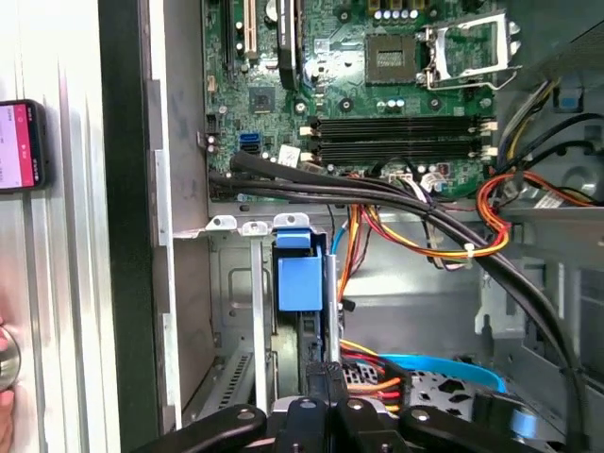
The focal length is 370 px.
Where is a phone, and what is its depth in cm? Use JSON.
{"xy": [19, 142], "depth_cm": 32.8}
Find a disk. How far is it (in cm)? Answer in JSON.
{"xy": [300, 281], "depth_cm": 18.3}
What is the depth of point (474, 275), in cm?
34.1
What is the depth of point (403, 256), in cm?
34.2
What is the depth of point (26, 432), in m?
0.353
